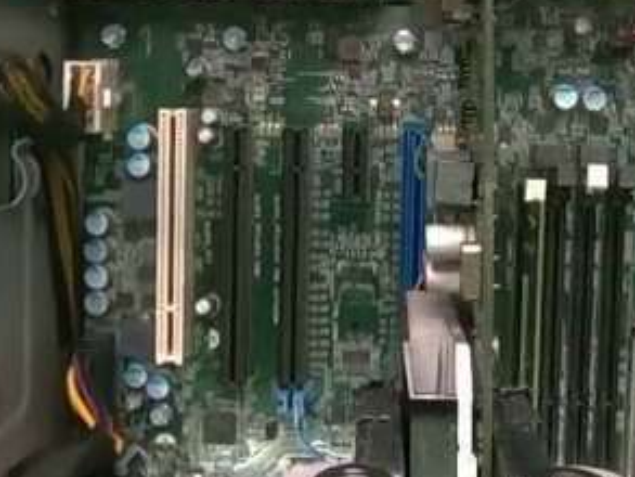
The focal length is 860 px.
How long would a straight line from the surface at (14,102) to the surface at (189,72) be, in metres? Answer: Roughly 0.070 m
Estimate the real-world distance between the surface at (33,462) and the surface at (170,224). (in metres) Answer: Roughly 0.082 m
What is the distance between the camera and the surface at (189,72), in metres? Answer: Roughly 0.286 m
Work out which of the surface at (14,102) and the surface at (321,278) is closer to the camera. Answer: The surface at (14,102)
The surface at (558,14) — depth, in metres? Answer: Roughly 0.281 m
